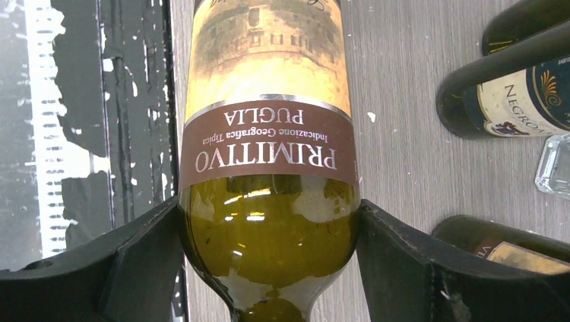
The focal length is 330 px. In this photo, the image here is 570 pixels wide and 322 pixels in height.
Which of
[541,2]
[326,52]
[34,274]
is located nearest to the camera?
[34,274]

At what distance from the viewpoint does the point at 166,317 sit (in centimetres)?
11.7

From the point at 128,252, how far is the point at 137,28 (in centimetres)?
28.8

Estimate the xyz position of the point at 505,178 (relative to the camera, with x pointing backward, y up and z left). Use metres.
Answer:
(-0.342, -0.018, -0.227)

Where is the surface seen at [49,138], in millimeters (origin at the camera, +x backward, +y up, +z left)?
(-302, 21, 223)

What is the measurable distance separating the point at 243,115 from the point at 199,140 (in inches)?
0.76

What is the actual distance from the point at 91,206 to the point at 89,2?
0.636 feet

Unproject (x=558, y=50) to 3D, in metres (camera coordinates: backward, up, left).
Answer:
(-0.198, 0.065, -0.161)

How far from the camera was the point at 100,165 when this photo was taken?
0.307 meters

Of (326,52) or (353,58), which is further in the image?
(353,58)

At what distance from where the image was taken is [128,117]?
310 millimetres

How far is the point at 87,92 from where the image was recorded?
30.4 centimetres

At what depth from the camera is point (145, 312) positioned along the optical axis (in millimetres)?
97

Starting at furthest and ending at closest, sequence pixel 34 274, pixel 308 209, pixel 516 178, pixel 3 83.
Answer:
1. pixel 516 178
2. pixel 3 83
3. pixel 308 209
4. pixel 34 274

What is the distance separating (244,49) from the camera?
0.119 metres

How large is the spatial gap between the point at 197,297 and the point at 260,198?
0.260 metres

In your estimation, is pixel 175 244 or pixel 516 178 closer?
pixel 175 244

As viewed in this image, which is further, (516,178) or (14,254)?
(516,178)

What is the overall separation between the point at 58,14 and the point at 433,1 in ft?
1.192

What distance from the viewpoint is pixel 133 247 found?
3.49 inches

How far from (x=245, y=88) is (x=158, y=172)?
0.230m

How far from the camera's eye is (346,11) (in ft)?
1.071

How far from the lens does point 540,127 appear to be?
233 millimetres
